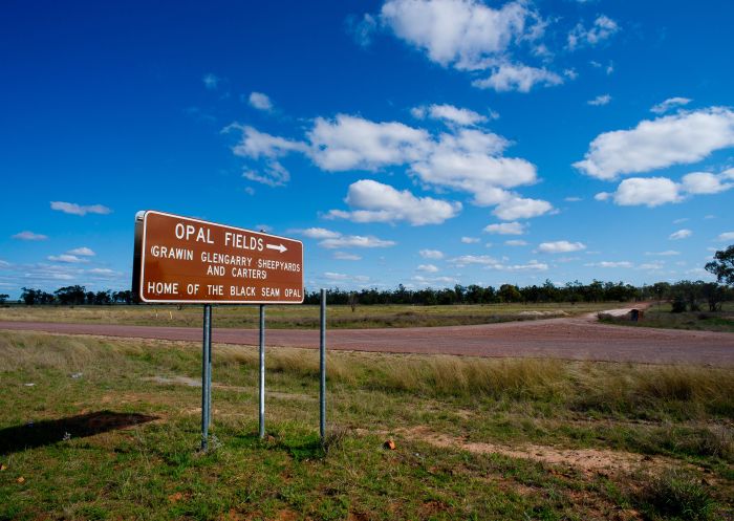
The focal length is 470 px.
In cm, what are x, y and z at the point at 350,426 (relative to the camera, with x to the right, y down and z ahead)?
(-24, 249, 707)

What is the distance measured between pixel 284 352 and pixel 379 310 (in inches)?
2502

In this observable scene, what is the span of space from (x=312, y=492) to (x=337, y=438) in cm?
119

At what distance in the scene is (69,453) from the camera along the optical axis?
5.50 m

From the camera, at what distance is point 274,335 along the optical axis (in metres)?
28.4

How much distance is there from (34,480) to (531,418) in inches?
258

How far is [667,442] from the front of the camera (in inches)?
235

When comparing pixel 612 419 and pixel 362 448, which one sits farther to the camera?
pixel 612 419

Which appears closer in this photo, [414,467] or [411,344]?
[414,467]

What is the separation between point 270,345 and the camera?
21672mm

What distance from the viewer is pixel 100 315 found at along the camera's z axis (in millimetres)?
65562

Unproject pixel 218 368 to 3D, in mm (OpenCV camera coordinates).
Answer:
(-4488, 3267, 14211)

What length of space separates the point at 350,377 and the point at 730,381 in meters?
7.70

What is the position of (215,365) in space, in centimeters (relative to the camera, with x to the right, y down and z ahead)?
(-479, 331, 1484)

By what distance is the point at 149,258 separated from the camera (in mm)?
4578

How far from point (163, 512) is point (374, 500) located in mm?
1791

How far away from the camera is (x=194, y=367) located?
1498 centimetres

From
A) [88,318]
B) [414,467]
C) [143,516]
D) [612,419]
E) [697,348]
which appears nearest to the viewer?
[143,516]

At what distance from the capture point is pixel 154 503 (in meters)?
4.09

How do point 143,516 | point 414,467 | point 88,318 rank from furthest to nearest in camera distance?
1. point 88,318
2. point 414,467
3. point 143,516

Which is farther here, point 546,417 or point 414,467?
point 546,417

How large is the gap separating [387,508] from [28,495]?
330 centimetres

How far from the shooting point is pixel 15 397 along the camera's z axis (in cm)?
891
